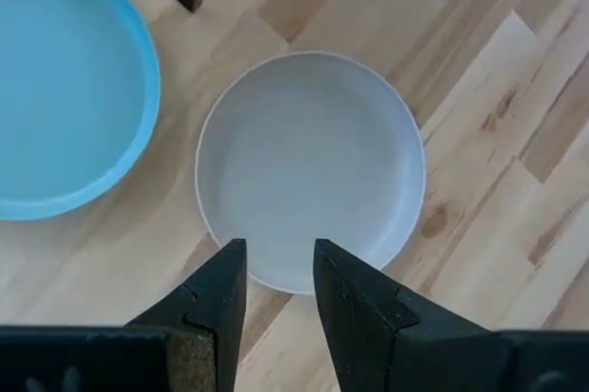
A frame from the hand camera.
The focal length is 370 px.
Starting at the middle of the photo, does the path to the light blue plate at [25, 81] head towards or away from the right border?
away from

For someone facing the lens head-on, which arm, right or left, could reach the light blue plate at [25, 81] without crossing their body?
right

